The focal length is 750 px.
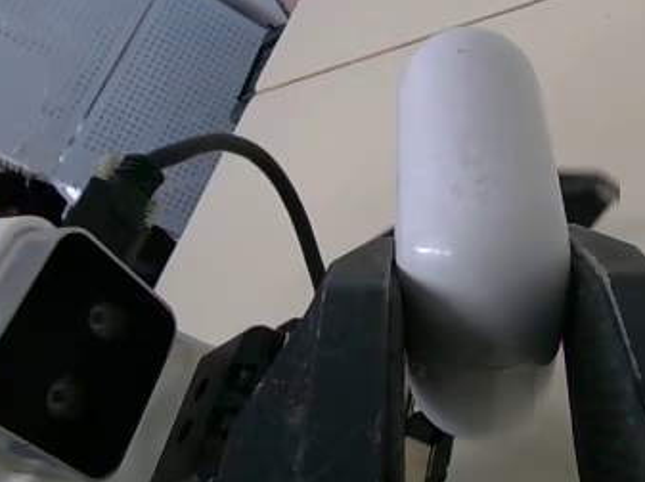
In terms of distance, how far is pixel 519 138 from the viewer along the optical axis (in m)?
0.089

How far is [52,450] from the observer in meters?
0.153

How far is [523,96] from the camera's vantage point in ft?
0.310

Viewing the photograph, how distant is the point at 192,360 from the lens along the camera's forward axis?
193 millimetres

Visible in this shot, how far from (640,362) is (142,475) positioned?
0.450ft

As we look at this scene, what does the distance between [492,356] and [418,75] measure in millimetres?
41

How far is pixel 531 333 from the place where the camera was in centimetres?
8.2

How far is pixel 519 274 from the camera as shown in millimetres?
80

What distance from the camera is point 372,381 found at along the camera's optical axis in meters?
0.067

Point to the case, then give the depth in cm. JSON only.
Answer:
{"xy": [469, 211], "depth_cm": 8.2}

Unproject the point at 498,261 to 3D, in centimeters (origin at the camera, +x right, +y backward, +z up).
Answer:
(1.9, -8.0, -0.2)

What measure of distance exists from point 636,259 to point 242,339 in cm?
11.9

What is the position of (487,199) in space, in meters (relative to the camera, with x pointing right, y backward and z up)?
(0.019, -0.083, 0.005)

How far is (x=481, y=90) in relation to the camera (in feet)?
0.308

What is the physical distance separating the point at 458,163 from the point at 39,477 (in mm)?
120
